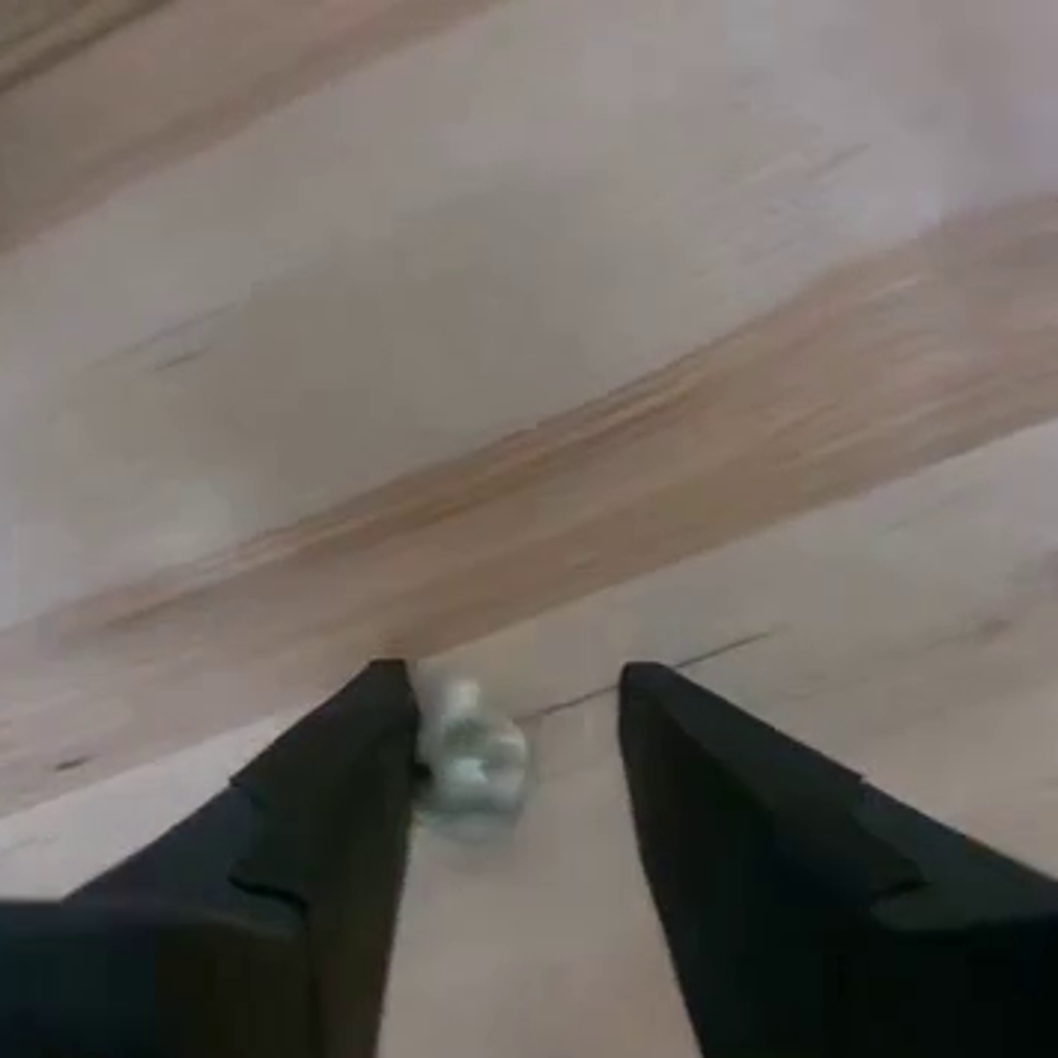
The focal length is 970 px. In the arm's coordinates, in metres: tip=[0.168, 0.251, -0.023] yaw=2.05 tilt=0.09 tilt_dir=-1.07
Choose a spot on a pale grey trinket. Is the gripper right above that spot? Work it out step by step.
Pale grey trinket: pixel (469, 755)
Spot straight below the gripper: (536, 712)
Offset right in the picture ≈ -0.007 m
Offset up in the picture ≈ 0.004 m
Picture right, in the arm's axes = (cos(yaw), sin(yaw)) = (cos(2.05), sin(2.05)) = (-0.461, 0.887)
Picture up, in the arm's axes = (-sin(yaw), cos(yaw)) = (-0.887, -0.461)
Move = offset right × picture right + offset up × picture up = -0.007 × (-0.461, 0.887) + 0.004 × (-0.887, -0.461) = (0.000, -0.008) m
Target = tip + move = (0.168, 0.251) + (0.000, -0.008) = (0.168, 0.243) m
Distance to move = √(0.000² + (-0.008)²) = 0.008 m
Lined up (within 0.02 m)? 0.008 < 0.02, so yes
